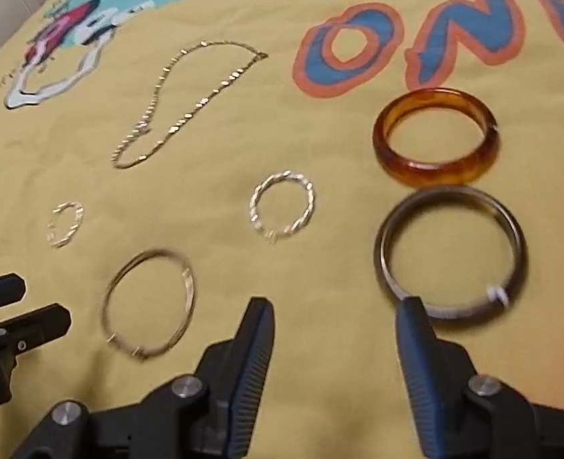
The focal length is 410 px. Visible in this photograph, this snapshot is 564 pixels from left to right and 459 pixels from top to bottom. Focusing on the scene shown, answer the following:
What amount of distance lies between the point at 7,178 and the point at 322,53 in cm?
35.8

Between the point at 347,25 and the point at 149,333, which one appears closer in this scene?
the point at 149,333

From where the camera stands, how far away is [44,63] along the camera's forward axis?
0.54 m

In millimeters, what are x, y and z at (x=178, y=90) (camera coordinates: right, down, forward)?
(-92, -117, 333)

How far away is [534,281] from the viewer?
0.17 meters

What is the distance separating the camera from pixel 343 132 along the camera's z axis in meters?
0.25

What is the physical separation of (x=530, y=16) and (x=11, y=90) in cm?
71.3

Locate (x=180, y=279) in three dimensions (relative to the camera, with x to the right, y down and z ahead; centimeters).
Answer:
(-5.8, 2.9, 23.1)

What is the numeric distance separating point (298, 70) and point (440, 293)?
199 millimetres

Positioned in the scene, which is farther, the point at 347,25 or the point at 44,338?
the point at 347,25

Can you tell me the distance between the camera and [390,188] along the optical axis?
0.22m

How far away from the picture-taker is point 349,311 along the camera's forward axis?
7.54 inches

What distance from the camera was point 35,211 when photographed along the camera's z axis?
0.33 meters

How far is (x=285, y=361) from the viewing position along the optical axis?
0.19m

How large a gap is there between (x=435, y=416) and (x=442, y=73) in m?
0.24

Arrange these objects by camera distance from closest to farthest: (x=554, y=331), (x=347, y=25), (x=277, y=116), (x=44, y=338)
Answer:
(x=554, y=331), (x=44, y=338), (x=277, y=116), (x=347, y=25)

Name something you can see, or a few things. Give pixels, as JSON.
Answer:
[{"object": "bangles", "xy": [449, 263]}]

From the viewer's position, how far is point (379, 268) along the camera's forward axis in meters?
0.19
